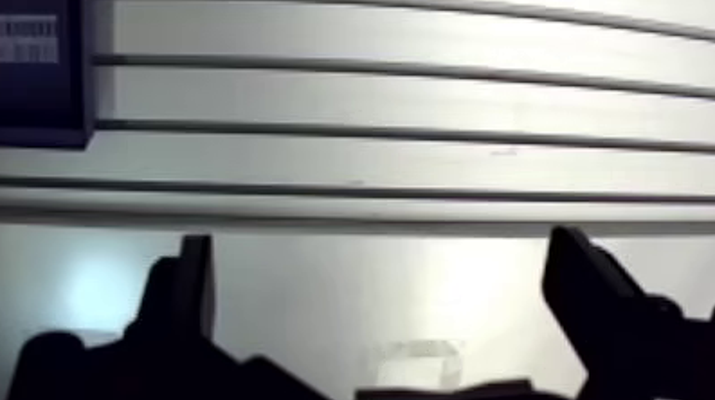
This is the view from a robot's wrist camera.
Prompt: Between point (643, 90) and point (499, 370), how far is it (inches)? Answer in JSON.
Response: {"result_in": 11.2}

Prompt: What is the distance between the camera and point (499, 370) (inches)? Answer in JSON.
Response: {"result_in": 24.8}

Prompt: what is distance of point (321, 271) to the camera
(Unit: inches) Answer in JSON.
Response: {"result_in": 21.8}

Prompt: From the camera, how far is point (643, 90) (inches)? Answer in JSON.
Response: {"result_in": 20.8}

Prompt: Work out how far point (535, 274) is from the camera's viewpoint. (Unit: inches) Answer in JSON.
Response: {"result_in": 23.0}

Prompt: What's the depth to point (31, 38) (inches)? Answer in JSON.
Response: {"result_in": 17.2}

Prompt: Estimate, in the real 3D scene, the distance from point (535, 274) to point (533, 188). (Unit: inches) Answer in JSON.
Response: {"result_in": 3.1}

